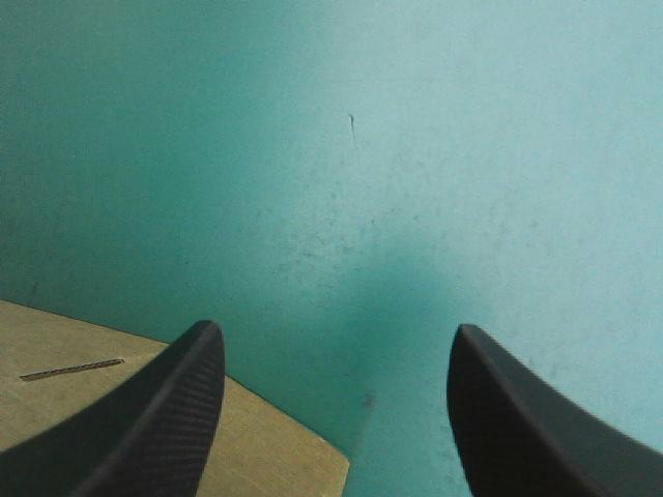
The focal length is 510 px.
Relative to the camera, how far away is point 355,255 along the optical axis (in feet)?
0.876

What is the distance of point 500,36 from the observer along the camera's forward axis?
0.265 meters

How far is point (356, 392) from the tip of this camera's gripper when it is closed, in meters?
0.151

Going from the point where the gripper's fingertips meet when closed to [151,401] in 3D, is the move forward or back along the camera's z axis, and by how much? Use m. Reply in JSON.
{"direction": "back", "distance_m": 0.039}

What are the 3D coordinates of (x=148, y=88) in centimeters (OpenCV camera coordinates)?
(-10.1, -7.6, 28.8)

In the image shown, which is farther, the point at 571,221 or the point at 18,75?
the point at 18,75

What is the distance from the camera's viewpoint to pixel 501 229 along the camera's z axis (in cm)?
25.9

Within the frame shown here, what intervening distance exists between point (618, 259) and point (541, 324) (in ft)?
0.161

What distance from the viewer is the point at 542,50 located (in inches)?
10.30

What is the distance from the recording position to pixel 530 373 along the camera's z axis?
9.7 cm

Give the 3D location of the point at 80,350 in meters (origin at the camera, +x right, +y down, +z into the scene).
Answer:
(-0.120, 0.061, 0.248)

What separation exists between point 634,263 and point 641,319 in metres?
0.027

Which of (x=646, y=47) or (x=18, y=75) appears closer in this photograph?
(x=646, y=47)

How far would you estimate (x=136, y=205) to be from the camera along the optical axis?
284 millimetres

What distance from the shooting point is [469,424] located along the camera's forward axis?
10.6 centimetres

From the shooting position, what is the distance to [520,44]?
0.263m

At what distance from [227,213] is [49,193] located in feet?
0.342

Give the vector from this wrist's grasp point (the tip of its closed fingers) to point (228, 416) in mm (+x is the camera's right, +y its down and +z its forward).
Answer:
(-49, 58, 118)

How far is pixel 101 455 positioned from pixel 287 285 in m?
0.203

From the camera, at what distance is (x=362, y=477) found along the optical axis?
0.259 meters

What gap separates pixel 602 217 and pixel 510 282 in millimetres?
54

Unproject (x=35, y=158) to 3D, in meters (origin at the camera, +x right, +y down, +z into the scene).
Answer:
(-0.167, -0.037, 0.294)

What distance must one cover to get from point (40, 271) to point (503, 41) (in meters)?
0.279

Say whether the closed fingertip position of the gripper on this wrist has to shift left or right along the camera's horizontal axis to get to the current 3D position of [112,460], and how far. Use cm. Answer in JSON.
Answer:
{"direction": "left", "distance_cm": 2.9}
